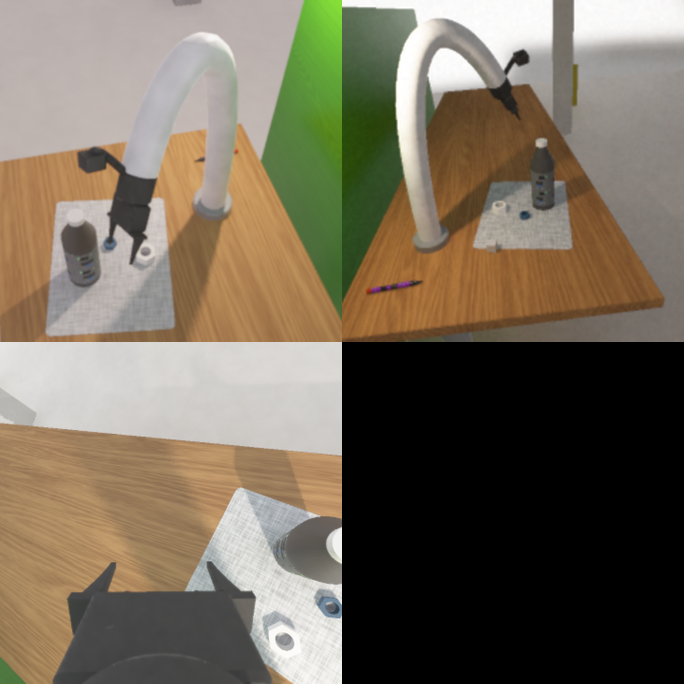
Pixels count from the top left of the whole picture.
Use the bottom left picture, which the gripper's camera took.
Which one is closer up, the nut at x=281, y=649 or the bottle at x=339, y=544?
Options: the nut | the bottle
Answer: the bottle
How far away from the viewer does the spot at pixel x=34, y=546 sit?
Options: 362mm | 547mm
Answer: 547mm
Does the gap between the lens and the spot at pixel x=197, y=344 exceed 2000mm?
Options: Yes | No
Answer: No
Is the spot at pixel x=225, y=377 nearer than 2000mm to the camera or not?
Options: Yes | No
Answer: Yes
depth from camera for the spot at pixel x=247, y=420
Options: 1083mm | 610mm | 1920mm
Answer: 1083mm
